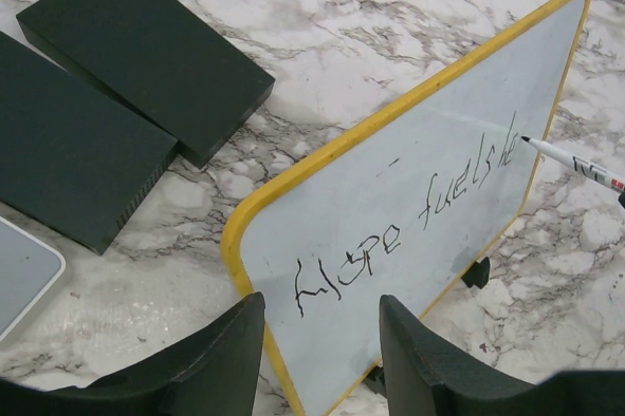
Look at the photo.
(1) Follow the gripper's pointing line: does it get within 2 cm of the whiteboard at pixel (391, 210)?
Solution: nope
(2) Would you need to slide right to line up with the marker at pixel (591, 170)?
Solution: yep
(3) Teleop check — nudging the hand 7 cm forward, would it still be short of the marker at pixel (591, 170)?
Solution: yep
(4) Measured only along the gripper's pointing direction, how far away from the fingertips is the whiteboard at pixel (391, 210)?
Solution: around 8 cm
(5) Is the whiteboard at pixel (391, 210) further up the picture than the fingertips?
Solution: yep
